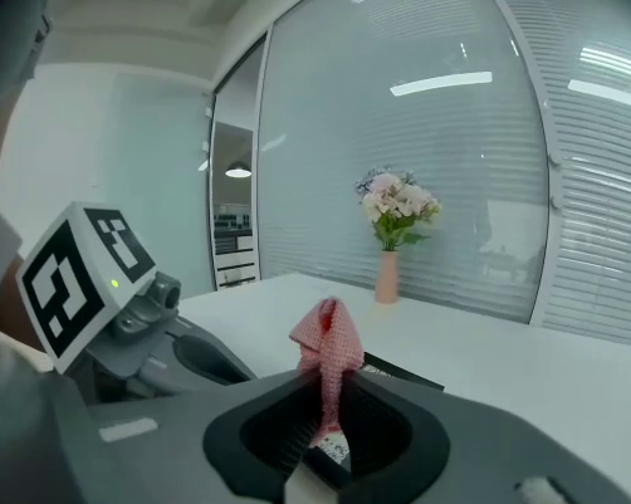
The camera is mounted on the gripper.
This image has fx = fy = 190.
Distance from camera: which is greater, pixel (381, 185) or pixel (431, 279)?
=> I'd go with pixel (431, 279).
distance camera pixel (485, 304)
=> Estimated at 13.4 in.
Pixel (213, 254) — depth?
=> About 62.1 in.
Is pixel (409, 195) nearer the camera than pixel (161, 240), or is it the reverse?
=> The closer one is pixel (409, 195).
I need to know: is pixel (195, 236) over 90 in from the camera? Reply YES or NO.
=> NO
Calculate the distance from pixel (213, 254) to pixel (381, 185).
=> 63.1 in
